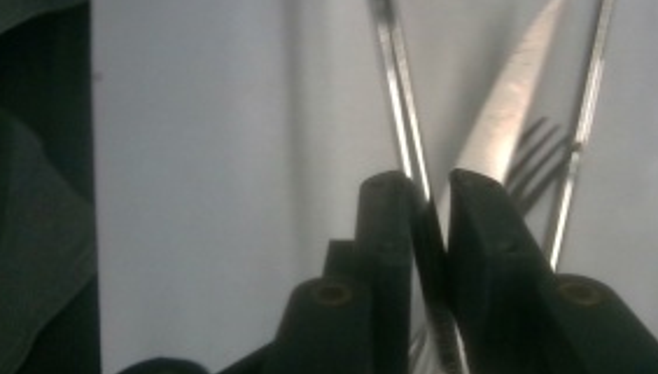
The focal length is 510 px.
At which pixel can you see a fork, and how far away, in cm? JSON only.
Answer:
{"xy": [535, 160], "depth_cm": 19.2}

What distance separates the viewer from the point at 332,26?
0.191 meters

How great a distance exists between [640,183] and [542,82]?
2.26 inches

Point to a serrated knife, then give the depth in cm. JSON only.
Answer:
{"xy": [507, 94], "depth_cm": 16.8}

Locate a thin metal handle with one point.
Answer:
(395,50)

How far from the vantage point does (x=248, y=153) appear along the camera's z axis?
7.62 inches

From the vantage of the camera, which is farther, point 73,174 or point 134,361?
point 73,174

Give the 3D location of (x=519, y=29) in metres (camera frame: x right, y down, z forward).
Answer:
(0.074, -0.061, 0.190)

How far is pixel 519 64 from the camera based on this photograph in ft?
0.546

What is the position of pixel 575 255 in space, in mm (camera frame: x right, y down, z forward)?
(98, 28, 194)

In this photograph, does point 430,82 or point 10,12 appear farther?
point 10,12

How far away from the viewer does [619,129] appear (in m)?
0.191

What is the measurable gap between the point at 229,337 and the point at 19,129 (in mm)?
143

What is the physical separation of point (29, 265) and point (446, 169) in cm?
19.5

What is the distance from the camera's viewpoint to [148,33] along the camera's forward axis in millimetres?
192

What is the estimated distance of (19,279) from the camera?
0.249 meters

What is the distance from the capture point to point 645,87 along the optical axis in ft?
0.622

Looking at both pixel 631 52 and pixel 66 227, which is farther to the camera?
pixel 66 227

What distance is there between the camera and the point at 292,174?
194 mm

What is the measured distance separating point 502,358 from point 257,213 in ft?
0.449
